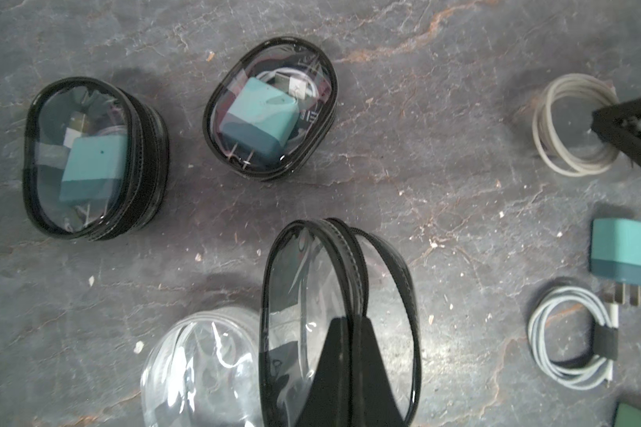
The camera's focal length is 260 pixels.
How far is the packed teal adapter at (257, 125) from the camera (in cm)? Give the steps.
Actual span ~ 4.8 cm
Edge pixels: (246, 150), (276, 88)
Span in the image = sqrt((276 - 246)**2 + (150 - 88)**2) = 69 px
Depth = focal length * actual span / span in the image = 260 * 4.8 / 69 = 18.1 cm
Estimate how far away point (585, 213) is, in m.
0.230
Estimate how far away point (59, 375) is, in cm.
19.2
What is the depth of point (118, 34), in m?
0.223
